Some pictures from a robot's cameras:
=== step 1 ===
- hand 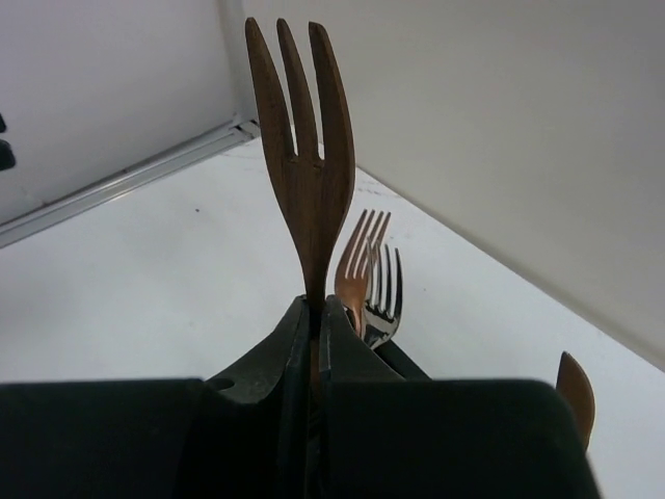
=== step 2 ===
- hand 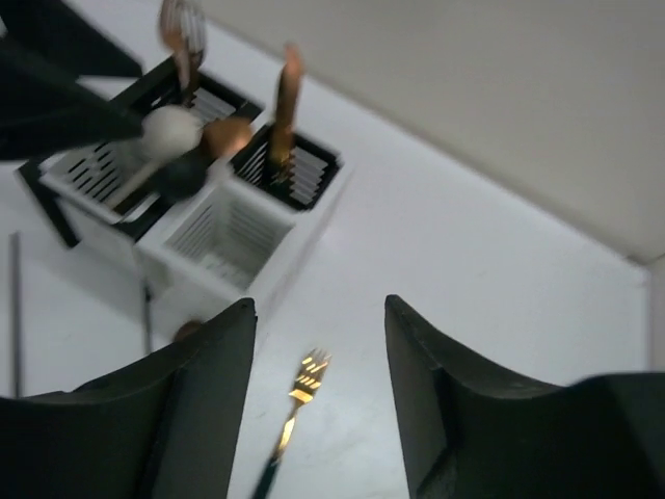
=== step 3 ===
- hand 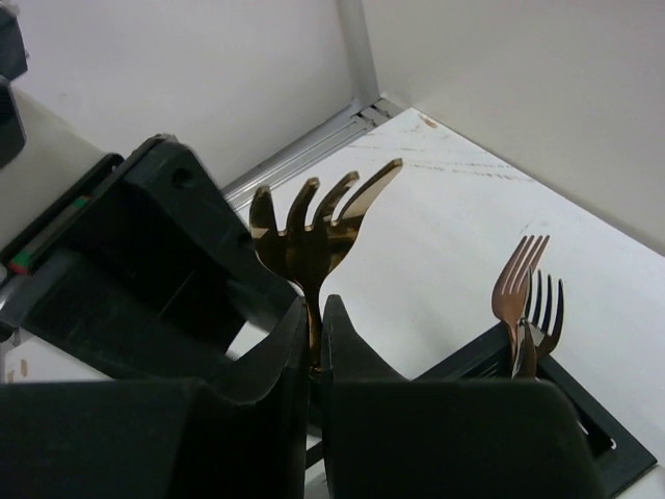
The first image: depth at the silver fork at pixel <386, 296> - 0.23 metres.
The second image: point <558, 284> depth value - 0.59 metres.
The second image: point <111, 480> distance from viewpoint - 0.06 metres.
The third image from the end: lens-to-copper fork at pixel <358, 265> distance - 0.25 metres.
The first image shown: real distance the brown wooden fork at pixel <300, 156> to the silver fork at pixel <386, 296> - 0.13 metres.
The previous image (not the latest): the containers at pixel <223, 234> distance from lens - 0.42 metres.
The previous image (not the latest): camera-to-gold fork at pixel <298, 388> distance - 0.42 metres.
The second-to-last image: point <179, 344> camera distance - 0.10 metres.
